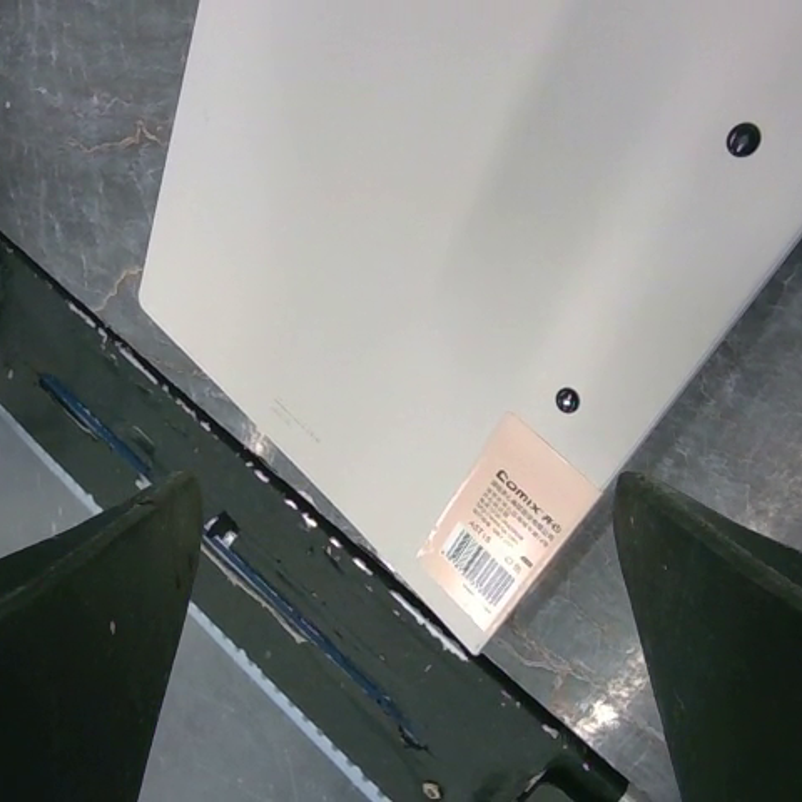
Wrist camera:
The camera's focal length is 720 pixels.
fingertip-to-small dark rivet @ (744,137) lateral offset = right 3.3 in
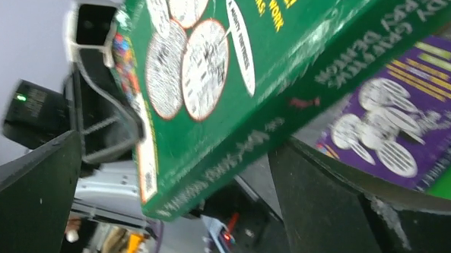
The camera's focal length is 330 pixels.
fingertip-to-purple book lateral offset = right 9.2 in
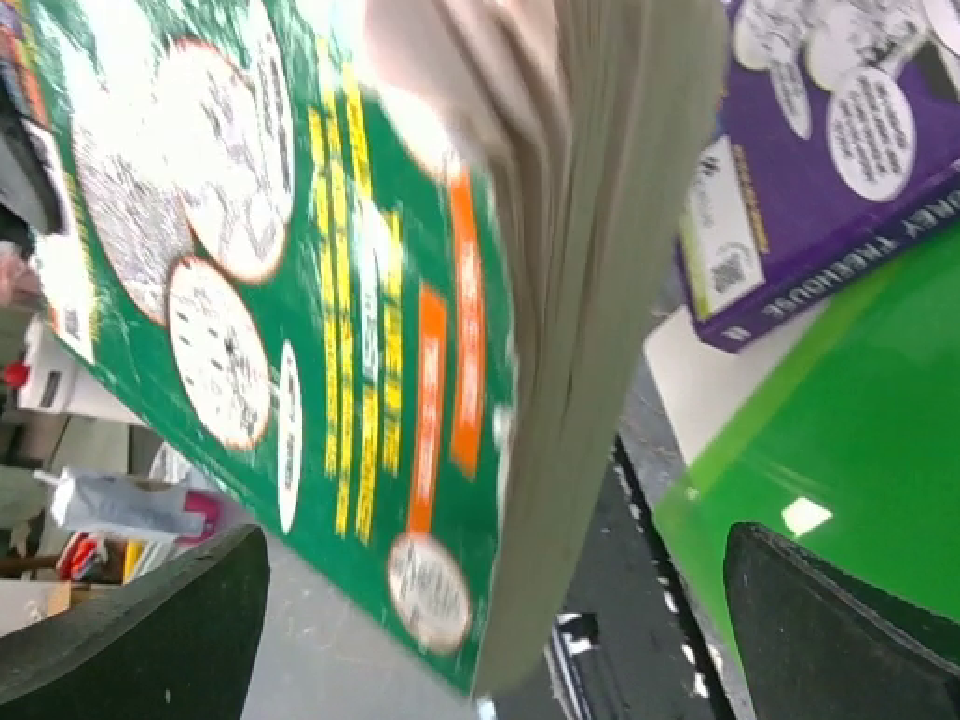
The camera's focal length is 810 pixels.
fingertip-to-purple book lateral offset = right 4.8 in
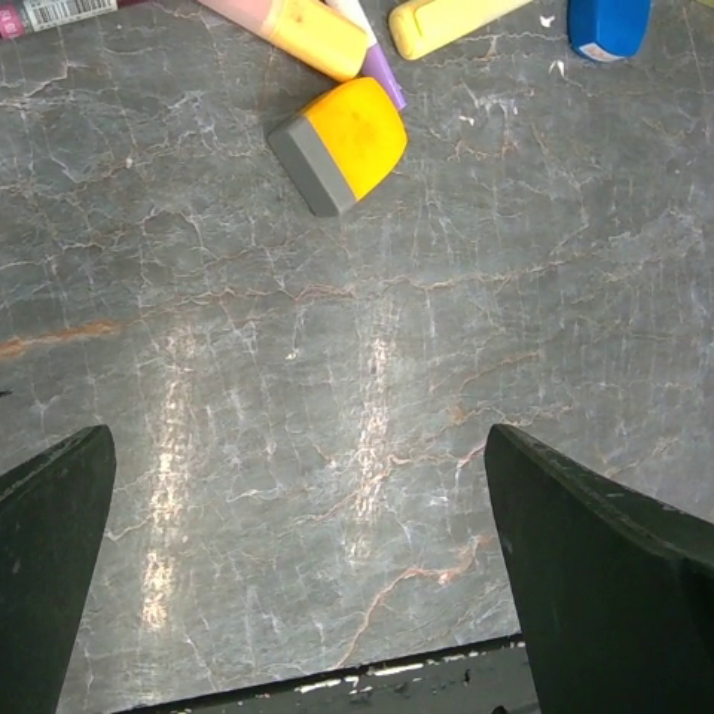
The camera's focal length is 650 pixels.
fingertip-to-highlighter @ (313,45) lateral offset = right 0.2 in
